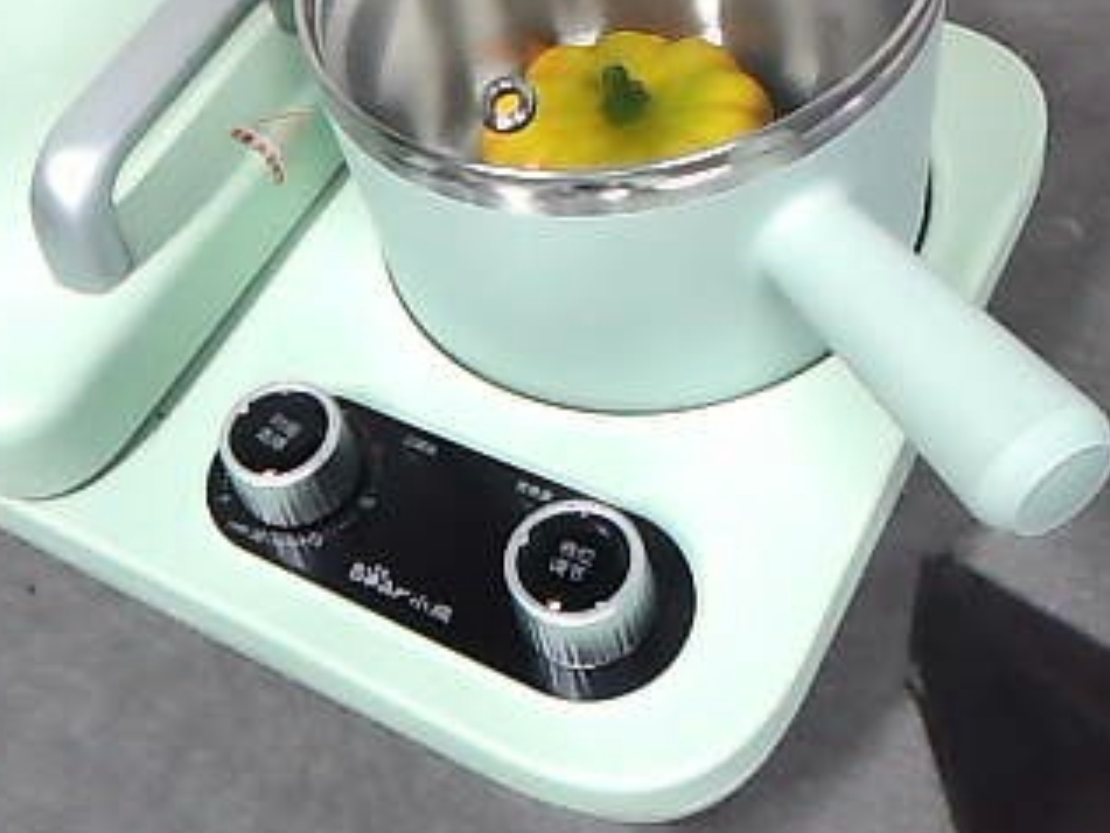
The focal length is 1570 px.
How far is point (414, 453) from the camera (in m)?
0.41
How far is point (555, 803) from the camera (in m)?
0.36
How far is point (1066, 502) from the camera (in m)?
0.31
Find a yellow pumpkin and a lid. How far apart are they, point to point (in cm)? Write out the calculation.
Yellow pumpkin: at (635, 99), depth ≈ 39.9 cm
Lid: at (590, 5), depth ≈ 42.2 cm
Gap in the image plane ≈ 2.9 cm
Depth gap = 42.2 - 39.9 = 2.3 cm
Straight-line distance = sqrt(gap in the image plane^2 + depth gap^2) = sqrt(2.9^2 + 2.3^2) = 3.7 cm
